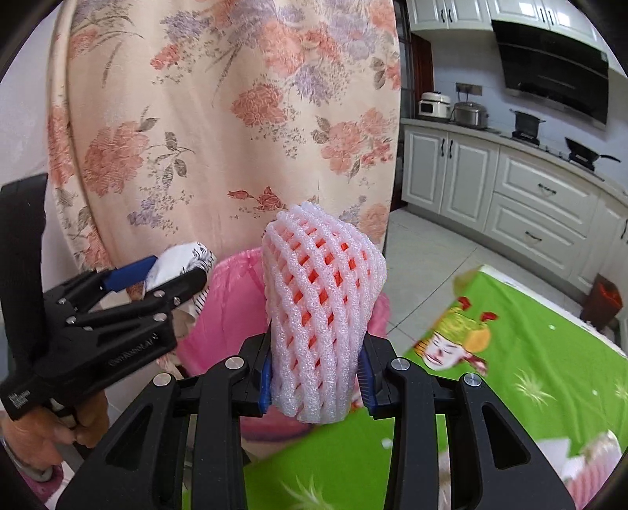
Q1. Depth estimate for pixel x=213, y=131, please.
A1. About 303 mm.

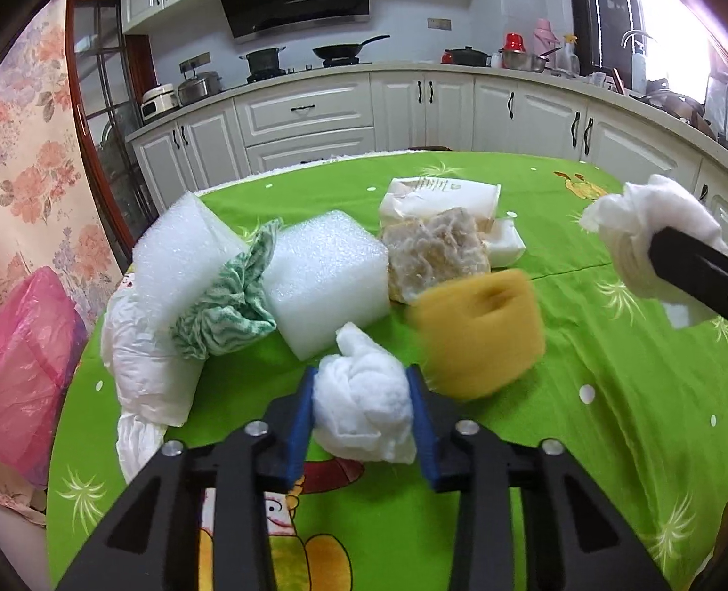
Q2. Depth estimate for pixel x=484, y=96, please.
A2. About 1174 mm.

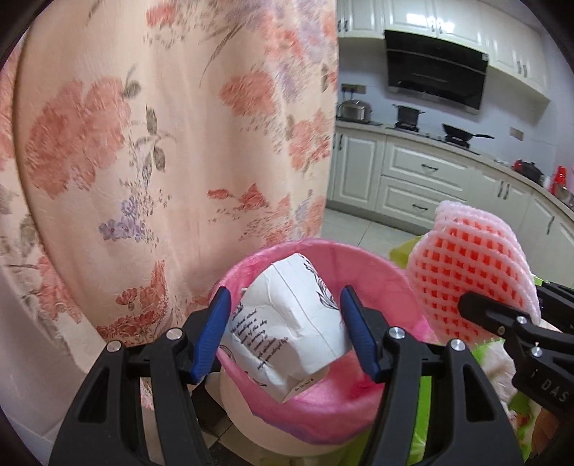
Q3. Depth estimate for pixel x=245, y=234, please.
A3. About 356 mm.

